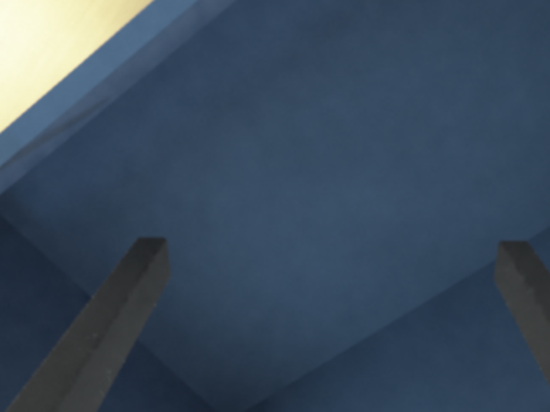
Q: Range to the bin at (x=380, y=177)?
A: It's about 18 cm away.
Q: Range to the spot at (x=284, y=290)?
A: It's about 20 cm away.
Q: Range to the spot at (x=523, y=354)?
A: It's about 15 cm away.
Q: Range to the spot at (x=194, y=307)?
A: It's about 21 cm away.
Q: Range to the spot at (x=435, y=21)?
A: It's about 15 cm away.
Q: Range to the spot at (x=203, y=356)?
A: It's about 21 cm away.
